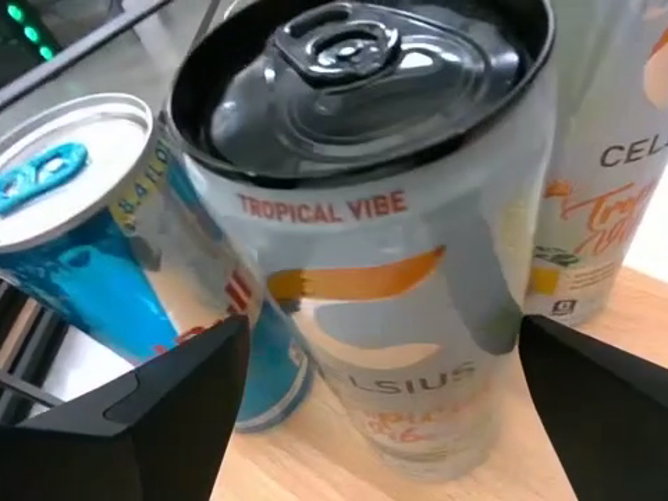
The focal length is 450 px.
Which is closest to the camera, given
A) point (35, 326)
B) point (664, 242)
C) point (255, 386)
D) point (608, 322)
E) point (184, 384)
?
point (184, 384)

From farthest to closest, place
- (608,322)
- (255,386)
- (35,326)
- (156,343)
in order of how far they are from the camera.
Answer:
(35,326)
(608,322)
(255,386)
(156,343)

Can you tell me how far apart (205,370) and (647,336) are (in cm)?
16.4

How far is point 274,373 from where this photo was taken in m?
0.149

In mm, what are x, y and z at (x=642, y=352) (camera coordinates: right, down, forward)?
(113, 38, 162)

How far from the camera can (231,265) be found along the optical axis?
0.117 metres

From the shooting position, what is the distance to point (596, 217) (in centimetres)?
12.5

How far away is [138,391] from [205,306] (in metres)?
0.040

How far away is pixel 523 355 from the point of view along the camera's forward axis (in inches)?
4.05

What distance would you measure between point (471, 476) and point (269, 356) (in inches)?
3.09

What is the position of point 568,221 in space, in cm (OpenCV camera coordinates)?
(6.7, -0.8, 12.8)

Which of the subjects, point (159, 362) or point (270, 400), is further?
point (270, 400)

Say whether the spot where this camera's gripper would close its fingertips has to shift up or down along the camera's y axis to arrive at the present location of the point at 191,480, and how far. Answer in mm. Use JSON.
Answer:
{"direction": "down", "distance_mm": 19}

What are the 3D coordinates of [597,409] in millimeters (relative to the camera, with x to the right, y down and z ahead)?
(45, 27, 76)

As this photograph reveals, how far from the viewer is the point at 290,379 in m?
0.160

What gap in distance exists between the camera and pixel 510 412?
6.23 inches

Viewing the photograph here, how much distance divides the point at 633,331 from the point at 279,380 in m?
0.134

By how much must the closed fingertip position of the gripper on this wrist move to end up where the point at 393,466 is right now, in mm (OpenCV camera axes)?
(8, 52, 40)

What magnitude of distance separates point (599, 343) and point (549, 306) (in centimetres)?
8.4

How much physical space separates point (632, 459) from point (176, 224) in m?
0.092

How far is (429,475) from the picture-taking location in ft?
0.474

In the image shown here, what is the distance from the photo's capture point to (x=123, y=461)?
0.057 m

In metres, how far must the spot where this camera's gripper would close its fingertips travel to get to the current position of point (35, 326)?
0.276

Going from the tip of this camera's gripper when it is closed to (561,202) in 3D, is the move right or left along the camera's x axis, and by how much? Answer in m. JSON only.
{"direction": "right", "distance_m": 0.051}

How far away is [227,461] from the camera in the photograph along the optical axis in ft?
0.550

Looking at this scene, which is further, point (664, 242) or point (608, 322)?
point (664, 242)
